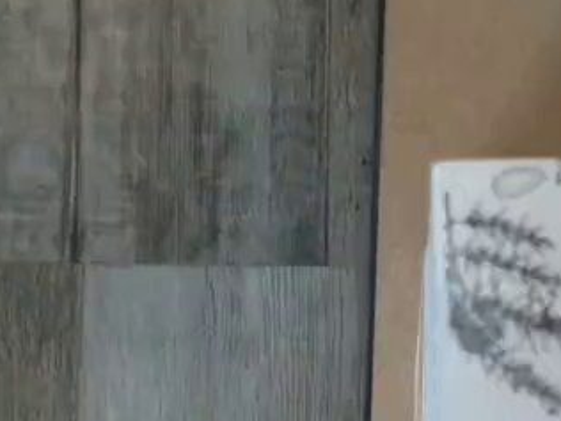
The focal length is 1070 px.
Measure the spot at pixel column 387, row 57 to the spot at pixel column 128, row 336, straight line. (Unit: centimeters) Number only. 13.8
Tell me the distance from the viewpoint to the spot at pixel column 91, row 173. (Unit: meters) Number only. 0.377
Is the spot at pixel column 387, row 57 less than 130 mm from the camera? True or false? false
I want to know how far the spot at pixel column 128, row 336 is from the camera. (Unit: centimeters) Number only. 37.1
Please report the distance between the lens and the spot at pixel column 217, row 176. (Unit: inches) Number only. 14.7
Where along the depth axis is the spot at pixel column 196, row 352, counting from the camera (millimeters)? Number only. 369
